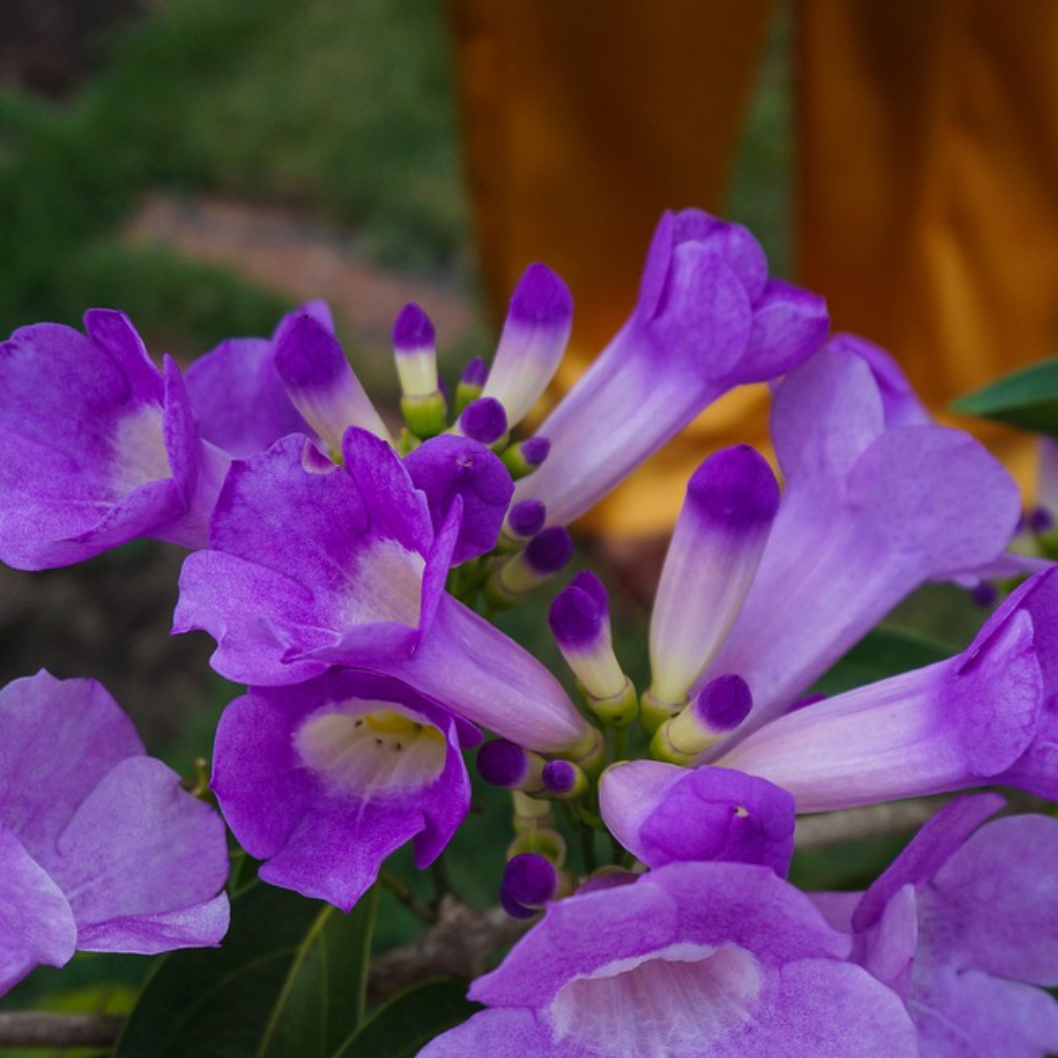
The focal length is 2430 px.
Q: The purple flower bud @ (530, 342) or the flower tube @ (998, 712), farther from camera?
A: purple flower bud
